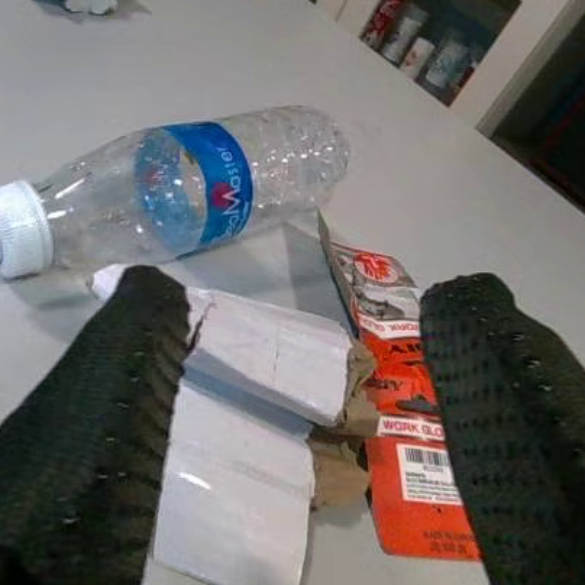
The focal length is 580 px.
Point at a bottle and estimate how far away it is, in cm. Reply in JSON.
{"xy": [167, 193], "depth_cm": 21.2}
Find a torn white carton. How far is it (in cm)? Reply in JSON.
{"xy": [283, 354], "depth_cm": 18.9}
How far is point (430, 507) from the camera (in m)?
0.198
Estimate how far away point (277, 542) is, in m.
0.166
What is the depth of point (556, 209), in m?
0.525
